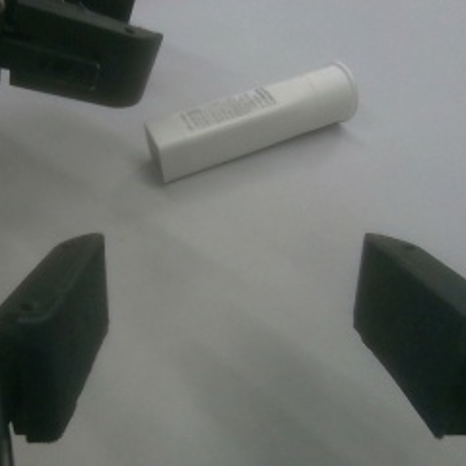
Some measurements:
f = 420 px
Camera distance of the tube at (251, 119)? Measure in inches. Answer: 6.7in
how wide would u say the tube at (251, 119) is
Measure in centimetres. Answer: 2.4cm
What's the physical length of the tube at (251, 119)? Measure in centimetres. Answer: 9.0cm
